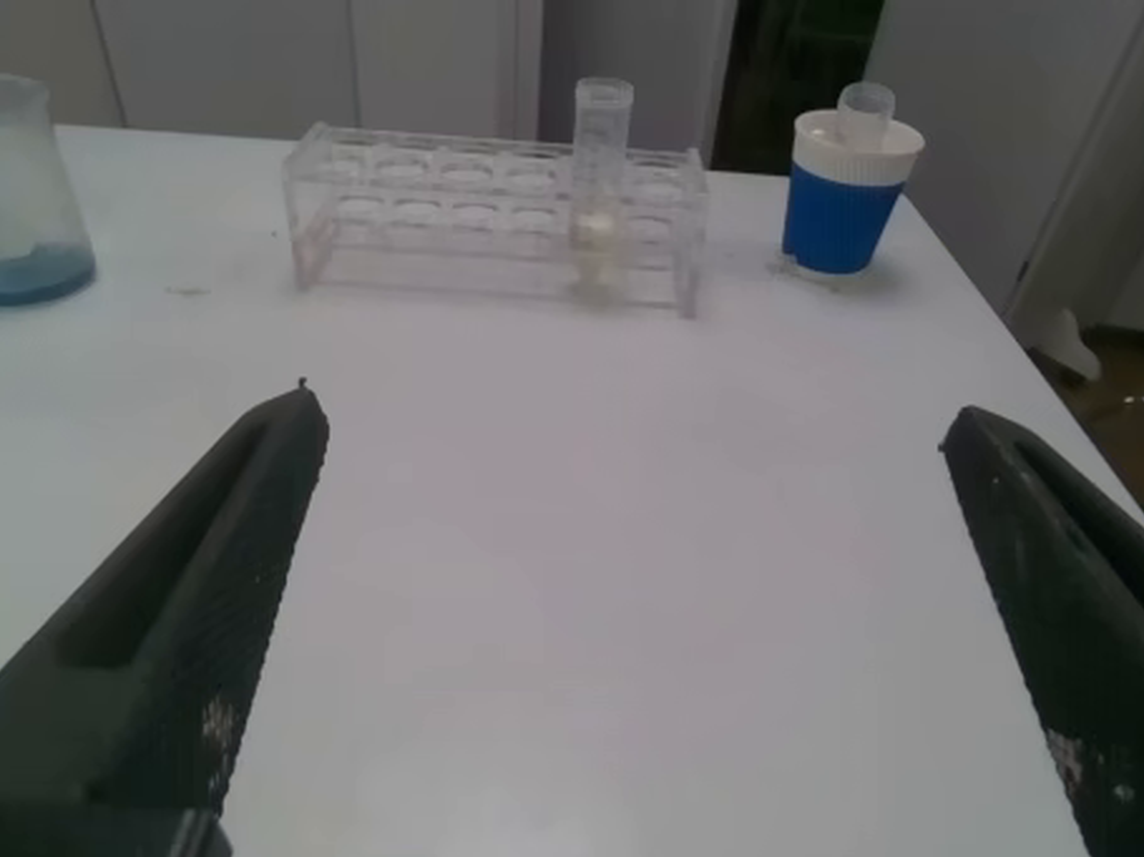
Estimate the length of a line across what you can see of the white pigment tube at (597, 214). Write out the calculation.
Actual span: about 12.3 cm
Opposite edges: (594, 302), (603, 79)
Apparent span = sqrt((603 - 594)^2 + (302 - 79)^2) = 223 px
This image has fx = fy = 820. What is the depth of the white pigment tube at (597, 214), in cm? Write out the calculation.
Distance = focal length * actual span / apparent span = 820 * 12.3 / 223 = 45.2 cm
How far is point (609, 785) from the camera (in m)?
0.261
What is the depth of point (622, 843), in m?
0.248
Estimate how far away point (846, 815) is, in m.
0.258
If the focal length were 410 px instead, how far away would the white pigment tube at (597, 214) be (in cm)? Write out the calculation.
Distance = focal length * actual span / apparent span = 410 * 12.3 / 223 = 22.6 cm
